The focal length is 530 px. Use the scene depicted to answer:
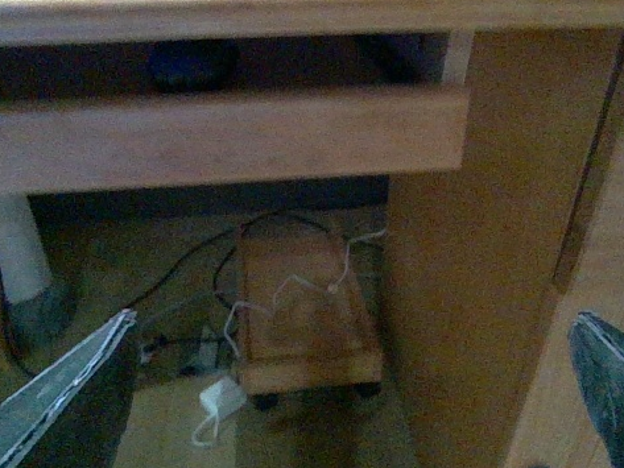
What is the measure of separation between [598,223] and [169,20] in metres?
0.310

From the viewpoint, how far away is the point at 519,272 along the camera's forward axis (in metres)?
0.467

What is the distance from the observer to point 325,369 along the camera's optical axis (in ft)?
3.019

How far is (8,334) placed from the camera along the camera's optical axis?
1004mm

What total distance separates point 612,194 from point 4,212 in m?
0.938

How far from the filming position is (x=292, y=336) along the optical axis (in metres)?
0.963

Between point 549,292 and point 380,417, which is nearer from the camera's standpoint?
point 549,292

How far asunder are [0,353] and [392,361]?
0.724 metres

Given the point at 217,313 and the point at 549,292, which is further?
the point at 217,313

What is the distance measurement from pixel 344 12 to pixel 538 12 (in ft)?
0.325

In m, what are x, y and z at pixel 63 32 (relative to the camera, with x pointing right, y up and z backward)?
(-0.120, 0.098, -0.248)

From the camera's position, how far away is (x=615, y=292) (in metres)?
0.408

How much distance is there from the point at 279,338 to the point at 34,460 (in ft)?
2.974

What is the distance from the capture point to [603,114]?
0.332 meters

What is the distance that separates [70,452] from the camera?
7.7 centimetres

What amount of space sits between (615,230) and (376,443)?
62.4cm

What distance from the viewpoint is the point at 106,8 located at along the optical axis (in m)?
0.245

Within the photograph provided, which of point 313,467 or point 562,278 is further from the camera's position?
point 313,467

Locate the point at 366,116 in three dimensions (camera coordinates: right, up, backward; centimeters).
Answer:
(3.2, 7.0, -31.0)

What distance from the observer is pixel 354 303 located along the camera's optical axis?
40.08 inches

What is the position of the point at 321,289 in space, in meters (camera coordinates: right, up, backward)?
(0.018, -0.110, -1.052)

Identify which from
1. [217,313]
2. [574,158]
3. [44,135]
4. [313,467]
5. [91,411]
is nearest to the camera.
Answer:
[91,411]

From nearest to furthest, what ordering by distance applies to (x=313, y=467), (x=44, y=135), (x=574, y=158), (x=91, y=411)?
1. (x=91, y=411)
2. (x=44, y=135)
3. (x=574, y=158)
4. (x=313, y=467)
